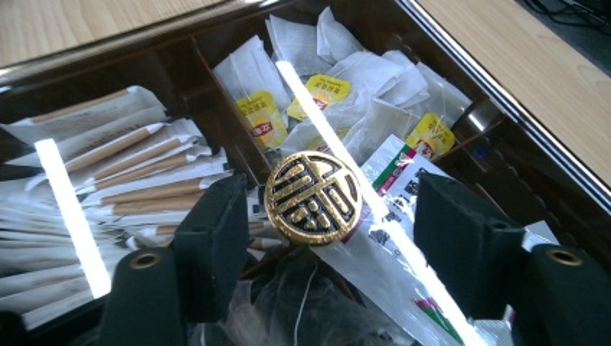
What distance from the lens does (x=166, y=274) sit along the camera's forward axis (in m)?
0.060

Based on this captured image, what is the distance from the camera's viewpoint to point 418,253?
4.95 inches

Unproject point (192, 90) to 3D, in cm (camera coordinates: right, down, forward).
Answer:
(-7.0, -5.2, 19.5)

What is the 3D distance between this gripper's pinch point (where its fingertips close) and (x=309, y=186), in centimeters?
1.6

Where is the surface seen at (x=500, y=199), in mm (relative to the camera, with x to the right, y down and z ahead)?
(119, 16, 190)

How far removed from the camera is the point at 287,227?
120 mm

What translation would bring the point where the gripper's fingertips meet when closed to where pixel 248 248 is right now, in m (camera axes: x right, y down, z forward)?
(-0.031, 0.024, 0.013)

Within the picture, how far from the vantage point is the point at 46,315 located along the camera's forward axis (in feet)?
0.362

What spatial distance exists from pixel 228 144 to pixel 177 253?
5.48 inches

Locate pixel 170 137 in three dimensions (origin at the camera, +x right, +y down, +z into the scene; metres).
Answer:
(-0.070, -0.018, 0.163)

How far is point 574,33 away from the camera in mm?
1326

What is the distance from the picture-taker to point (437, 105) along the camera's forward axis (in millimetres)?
184

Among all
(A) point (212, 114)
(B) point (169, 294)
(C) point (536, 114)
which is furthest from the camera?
(C) point (536, 114)

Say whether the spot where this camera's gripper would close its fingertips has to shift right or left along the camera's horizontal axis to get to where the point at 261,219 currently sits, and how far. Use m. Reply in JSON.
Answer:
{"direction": "left", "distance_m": 0.027}

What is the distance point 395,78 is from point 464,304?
0.130 meters

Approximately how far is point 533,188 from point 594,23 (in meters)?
1.760

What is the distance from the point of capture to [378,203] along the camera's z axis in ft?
0.435

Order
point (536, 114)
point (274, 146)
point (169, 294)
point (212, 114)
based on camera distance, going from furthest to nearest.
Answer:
1. point (536, 114)
2. point (212, 114)
3. point (274, 146)
4. point (169, 294)

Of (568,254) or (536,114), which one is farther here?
(536,114)

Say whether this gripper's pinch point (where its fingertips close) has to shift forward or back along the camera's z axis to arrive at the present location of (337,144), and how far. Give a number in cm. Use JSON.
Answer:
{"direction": "forward", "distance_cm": 4.6}

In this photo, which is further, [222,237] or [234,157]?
[234,157]

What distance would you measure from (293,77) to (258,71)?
0.065 feet

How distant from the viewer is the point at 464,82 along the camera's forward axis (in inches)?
7.01

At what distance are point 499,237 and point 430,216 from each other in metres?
0.024

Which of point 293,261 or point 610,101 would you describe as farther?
point 610,101

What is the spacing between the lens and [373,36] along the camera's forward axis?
0.697 ft

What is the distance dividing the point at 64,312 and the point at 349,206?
110mm
